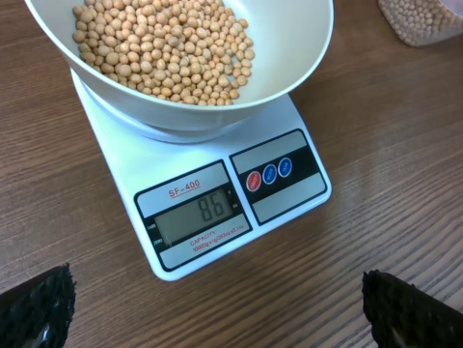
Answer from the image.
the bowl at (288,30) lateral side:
right
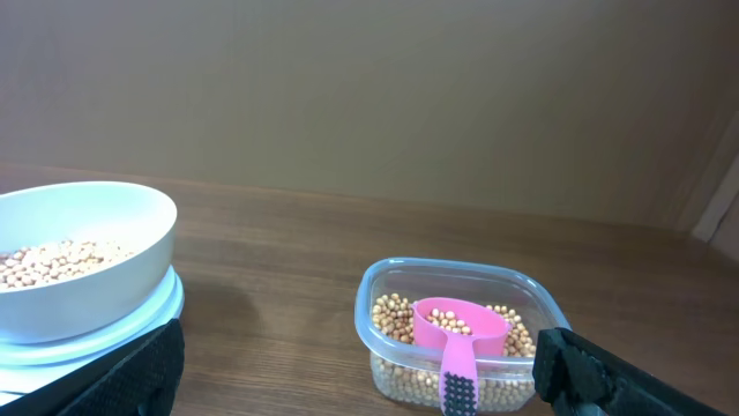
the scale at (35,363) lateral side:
left
